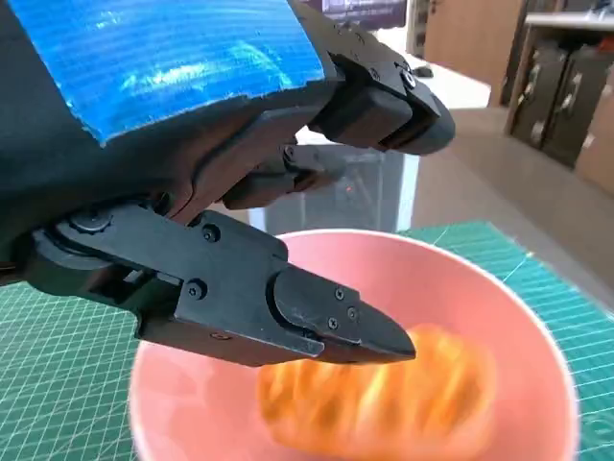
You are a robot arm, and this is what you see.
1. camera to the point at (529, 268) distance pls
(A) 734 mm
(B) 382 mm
B
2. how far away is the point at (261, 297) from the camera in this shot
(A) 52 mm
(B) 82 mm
B
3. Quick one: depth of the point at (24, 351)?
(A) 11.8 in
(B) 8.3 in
A
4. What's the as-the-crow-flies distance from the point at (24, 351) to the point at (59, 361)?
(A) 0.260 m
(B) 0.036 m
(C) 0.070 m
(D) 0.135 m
B
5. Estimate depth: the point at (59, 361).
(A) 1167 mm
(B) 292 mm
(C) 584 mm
B
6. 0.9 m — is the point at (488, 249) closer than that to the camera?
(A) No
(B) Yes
B
